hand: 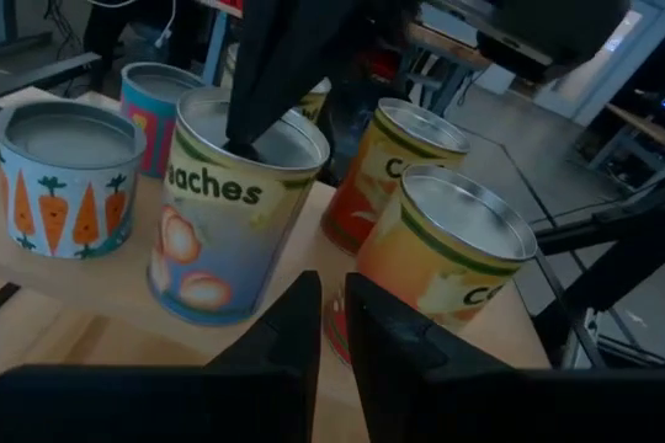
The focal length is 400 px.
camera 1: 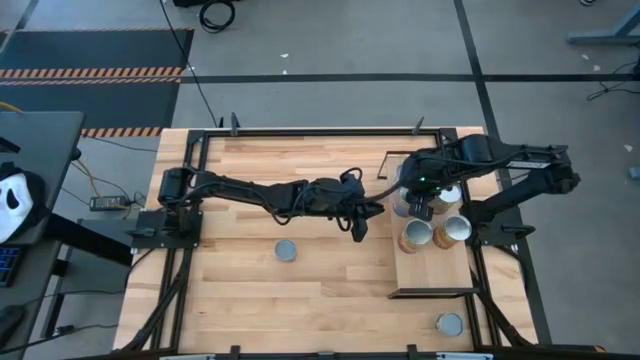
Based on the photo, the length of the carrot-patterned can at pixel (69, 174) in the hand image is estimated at 81 mm.
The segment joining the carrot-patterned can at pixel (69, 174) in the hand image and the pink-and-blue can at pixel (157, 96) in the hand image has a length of 108 mm.
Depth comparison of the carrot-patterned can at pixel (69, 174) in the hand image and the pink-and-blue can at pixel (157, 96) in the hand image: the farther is the pink-and-blue can.
